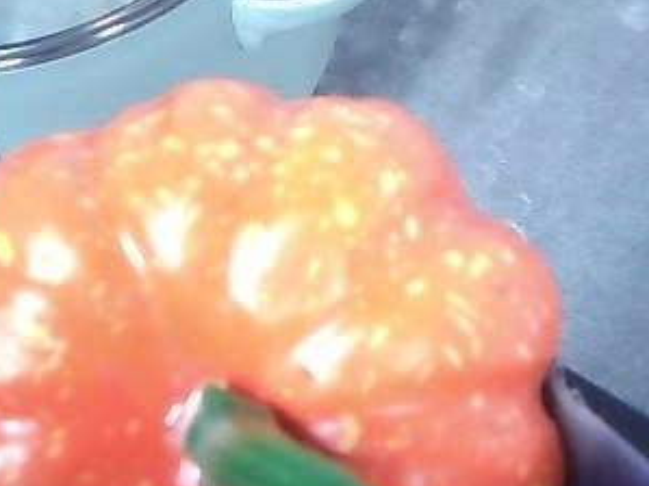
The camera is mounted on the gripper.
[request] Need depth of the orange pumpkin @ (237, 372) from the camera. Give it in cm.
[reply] 9.9 cm
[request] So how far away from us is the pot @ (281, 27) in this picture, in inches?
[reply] 12.7 in
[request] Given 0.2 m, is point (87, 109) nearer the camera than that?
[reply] no
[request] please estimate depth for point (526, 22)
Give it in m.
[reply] 0.465 m
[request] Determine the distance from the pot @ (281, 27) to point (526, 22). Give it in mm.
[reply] 181 mm
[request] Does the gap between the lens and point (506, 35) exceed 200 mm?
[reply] yes
